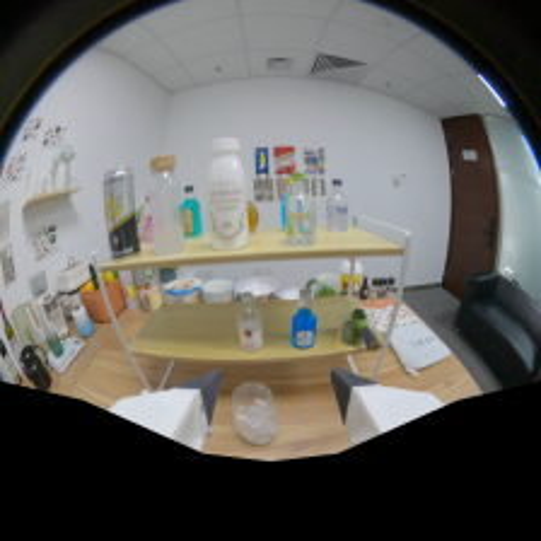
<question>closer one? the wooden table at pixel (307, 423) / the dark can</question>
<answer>dark can</answer>
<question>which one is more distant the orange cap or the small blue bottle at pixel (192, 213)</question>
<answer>small blue bottle</answer>
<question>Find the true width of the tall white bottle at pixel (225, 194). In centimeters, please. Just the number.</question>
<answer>4.6</answer>
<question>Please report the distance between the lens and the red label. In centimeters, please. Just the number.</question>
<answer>31.2</answer>
